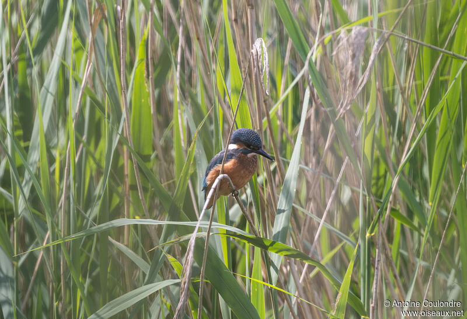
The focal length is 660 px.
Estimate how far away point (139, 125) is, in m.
1.028
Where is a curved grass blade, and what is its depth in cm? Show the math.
Position in the image: (288, 192)
Edge pixels: (272, 283), (307, 87)
Span in the image = √((307 - 272)² + (283 - 87)²) = 199 px
Real span ≈ 27.1 cm
Depth = focal length × real span / span in the image = 660 × 27.1 / 199 = 89.9 cm
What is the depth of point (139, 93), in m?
1.008
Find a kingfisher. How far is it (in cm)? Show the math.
Position in the image: (235, 162)
Edge pixels: (204, 200), (258, 134)
Span in the image = √((258 - 204)² + (200 - 134)²) = 85 px
Real span ≈ 12.7 cm
Depth = focal length × real span / span in the image = 660 × 12.7 / 85 = 98.6 cm
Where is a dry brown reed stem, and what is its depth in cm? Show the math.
Position in the image: (67, 168)
Edge pixels: (62, 315), (97, 9)
Span in the image = √((97 - 62)² + (315 - 9)²) = 308 px
Real span ≈ 46.1 cm
Depth = focal length × real span / span in the image = 660 × 46.1 / 308 = 98.8 cm
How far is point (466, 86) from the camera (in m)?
0.995
